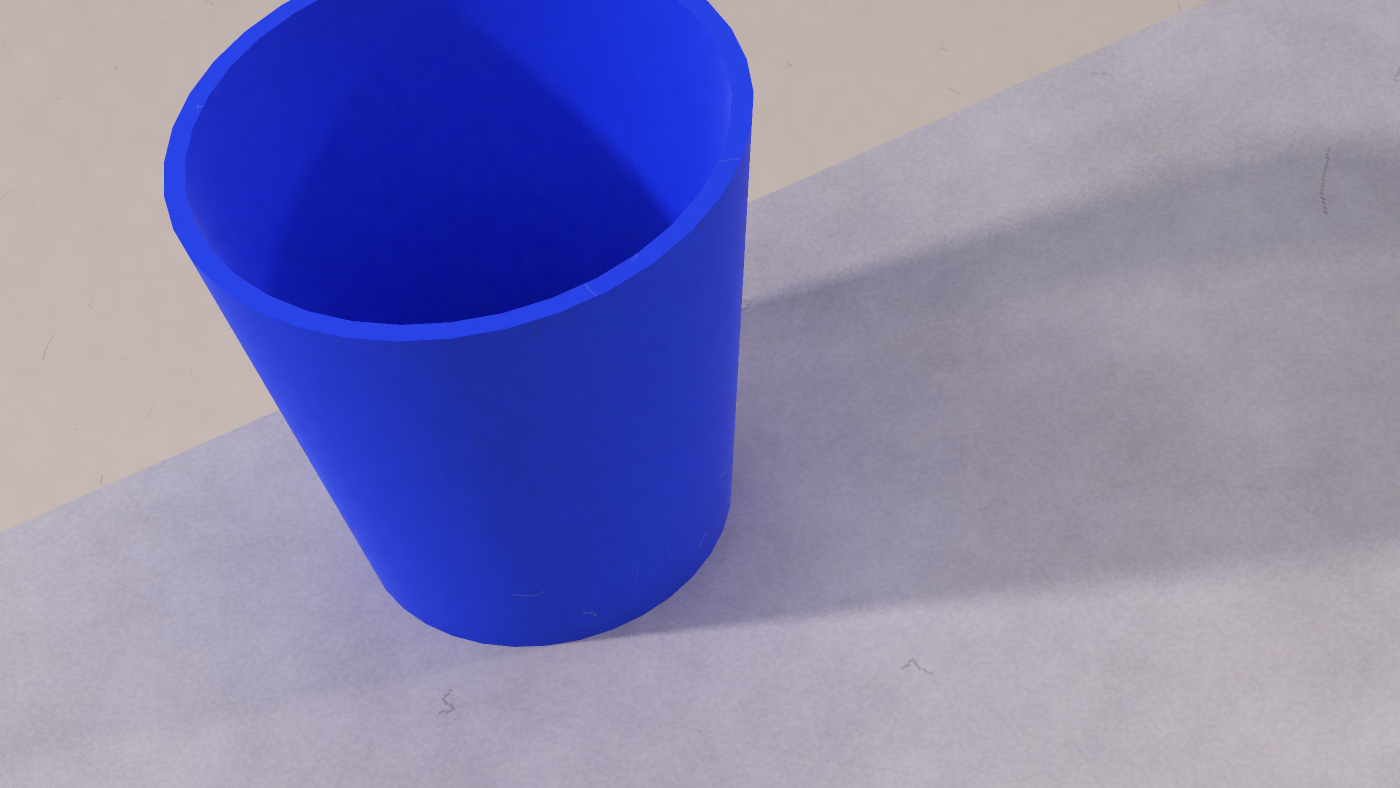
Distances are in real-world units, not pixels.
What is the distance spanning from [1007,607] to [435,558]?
0.276 ft

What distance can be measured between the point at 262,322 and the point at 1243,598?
149mm

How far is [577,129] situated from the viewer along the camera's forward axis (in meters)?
0.481

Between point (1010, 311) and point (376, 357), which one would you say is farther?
point (1010, 311)

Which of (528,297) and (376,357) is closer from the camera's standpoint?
(376,357)

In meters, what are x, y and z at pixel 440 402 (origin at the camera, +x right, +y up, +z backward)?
(-0.034, -0.001, -0.423)

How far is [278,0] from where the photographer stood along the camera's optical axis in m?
1.629

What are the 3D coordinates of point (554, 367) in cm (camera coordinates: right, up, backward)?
(-1.9, 0.3, -42.1)

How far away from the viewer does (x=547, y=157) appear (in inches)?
19.14

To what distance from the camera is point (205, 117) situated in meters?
0.450

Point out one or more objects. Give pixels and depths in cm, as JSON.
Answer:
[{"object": "cup", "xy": [474, 213], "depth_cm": 49.2}]

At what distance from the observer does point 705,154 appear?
1.513 feet

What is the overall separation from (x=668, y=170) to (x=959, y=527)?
6.9cm

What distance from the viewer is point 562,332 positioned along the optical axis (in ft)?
1.363

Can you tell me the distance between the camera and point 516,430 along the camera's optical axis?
430mm

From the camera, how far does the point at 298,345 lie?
0.421m

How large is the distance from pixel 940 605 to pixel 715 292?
0.215 feet

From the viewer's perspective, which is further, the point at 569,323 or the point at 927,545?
the point at 927,545
